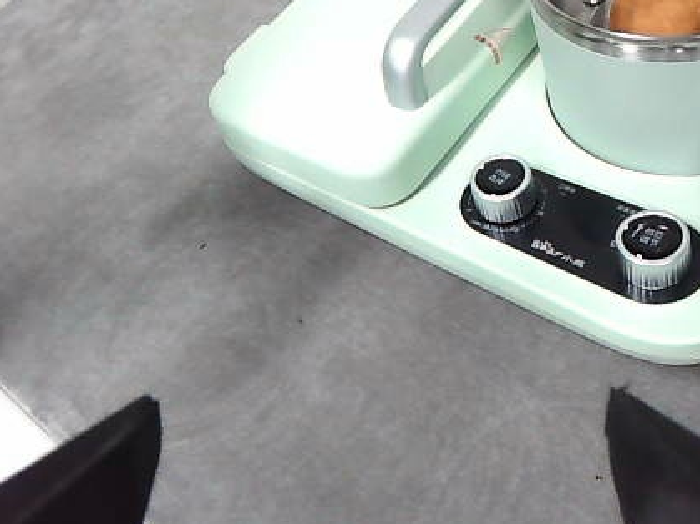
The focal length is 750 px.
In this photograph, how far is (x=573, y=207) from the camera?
0.394 metres

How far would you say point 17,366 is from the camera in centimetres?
54.0

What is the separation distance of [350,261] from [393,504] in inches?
6.44

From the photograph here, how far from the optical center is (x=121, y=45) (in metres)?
0.737

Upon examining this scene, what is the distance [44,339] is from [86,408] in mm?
76

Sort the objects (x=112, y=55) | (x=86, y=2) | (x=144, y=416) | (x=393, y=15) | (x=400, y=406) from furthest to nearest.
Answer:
(x=86, y=2)
(x=112, y=55)
(x=393, y=15)
(x=400, y=406)
(x=144, y=416)

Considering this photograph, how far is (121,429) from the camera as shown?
10.9 cm

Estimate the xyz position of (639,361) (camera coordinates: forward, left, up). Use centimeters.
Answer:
(39.4, -15.3, -5.3)

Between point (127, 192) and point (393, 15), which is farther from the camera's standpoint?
point (127, 192)

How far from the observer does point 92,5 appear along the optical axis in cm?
79.9

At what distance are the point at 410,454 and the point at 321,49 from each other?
262mm

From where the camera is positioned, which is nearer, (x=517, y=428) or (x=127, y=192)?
(x=517, y=428)

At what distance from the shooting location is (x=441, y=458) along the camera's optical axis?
1.315 feet

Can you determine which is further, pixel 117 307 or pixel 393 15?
pixel 117 307

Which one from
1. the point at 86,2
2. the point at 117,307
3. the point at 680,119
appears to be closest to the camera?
the point at 680,119

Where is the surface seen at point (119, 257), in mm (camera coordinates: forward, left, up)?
(569, 171, 3)

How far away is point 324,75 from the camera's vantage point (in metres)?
0.473

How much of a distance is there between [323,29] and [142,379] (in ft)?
0.852

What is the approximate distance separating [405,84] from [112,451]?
0.343 meters

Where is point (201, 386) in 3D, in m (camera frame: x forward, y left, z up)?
(0.479, 0.093, -0.078)

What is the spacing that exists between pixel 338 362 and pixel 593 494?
0.533 ft

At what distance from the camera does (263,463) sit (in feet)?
1.426

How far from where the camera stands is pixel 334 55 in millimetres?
480
